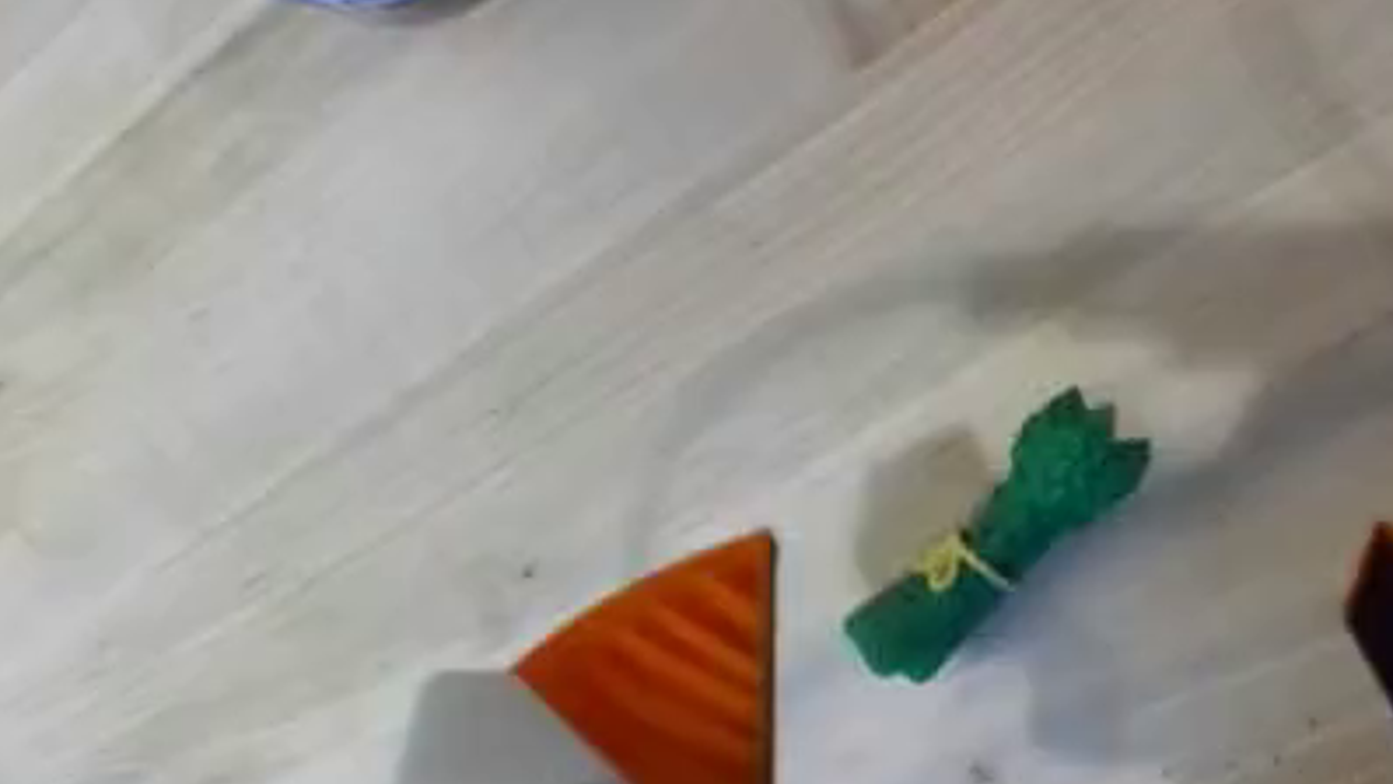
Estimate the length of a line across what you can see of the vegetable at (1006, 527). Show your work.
Actual span: about 9.8 cm
Opposite edges: (868, 665), (1116, 418)
Span in the image = sqrt((1116 - 868)^2 + (665 - 418)^2) = 350 px
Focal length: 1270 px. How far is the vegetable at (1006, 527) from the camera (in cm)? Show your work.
Depth = focal length * actual span / span in the image = 1270 * 9.8 / 350 = 35.6 cm
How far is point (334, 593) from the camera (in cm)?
45.3
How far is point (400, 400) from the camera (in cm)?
43.5
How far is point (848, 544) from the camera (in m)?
0.39
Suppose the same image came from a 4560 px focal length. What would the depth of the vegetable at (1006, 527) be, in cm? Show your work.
Depth = focal length * actual span / span in the image = 4560 * 9.8 / 350 = 127.7 cm
